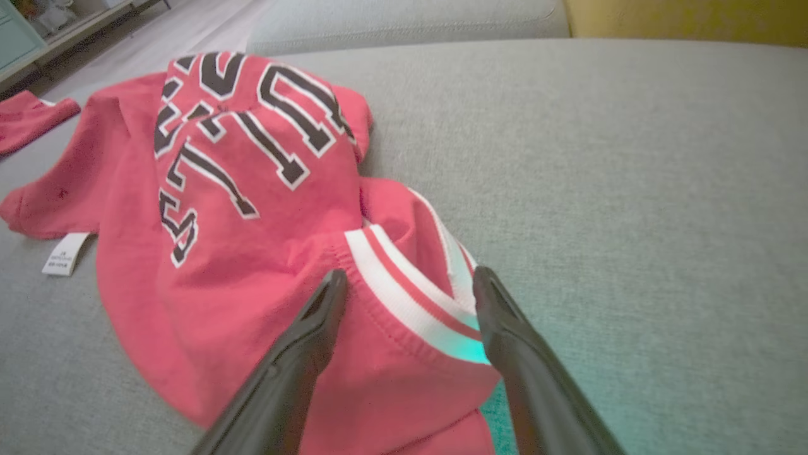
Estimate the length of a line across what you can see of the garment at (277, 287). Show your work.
Actual size ~ 12.9 cm
Edge pixels: (159, 393), (395, 182)
Size in the image = sqrt((395 - 159)**2 + (393 - 182)**2) = 317 px
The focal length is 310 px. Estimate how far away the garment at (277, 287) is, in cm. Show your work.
Depth = focal length * actual size / size in the image = 310 * 12.9 / 317 = 12.6 cm
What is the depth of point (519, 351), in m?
0.075
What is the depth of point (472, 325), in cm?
10.5
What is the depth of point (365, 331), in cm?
10.4
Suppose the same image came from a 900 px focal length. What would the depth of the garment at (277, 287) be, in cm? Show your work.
Depth = focal length * actual size / size in the image = 900 * 12.9 / 317 = 36.6 cm
